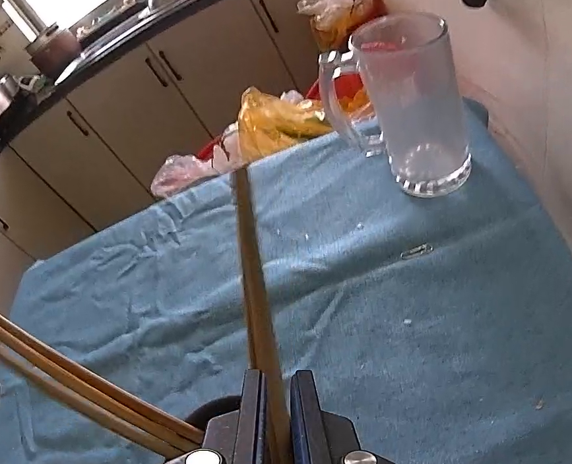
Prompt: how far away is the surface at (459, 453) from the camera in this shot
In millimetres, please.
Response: 213

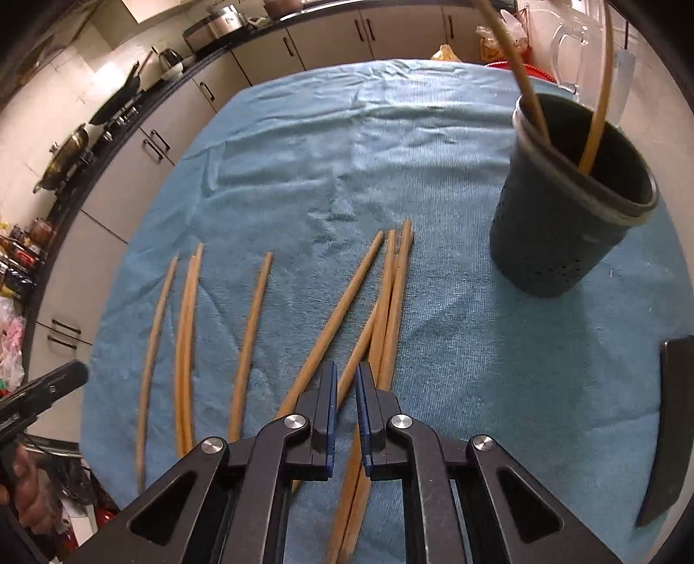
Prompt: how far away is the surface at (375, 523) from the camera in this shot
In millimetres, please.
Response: 112

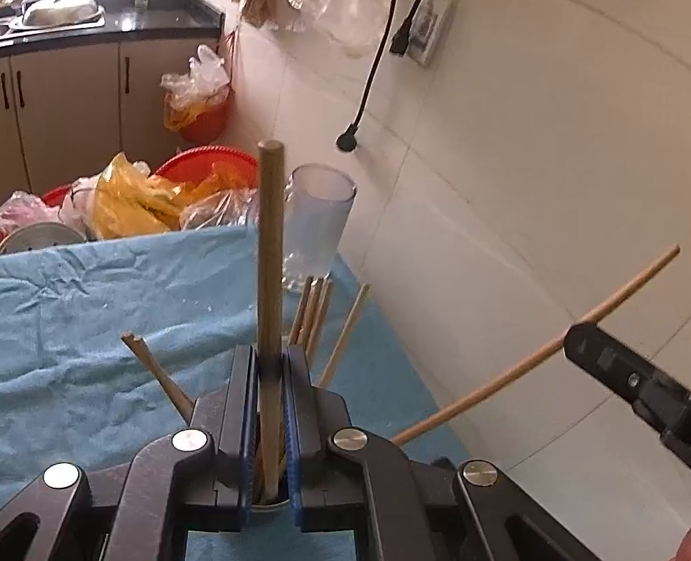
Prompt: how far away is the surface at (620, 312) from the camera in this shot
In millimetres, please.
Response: 379

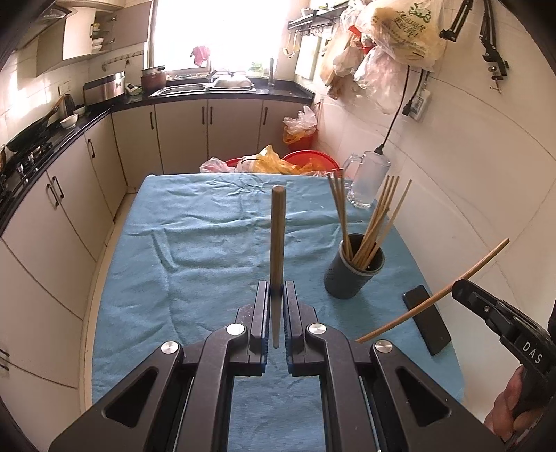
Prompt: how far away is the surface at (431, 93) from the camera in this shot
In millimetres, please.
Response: 418

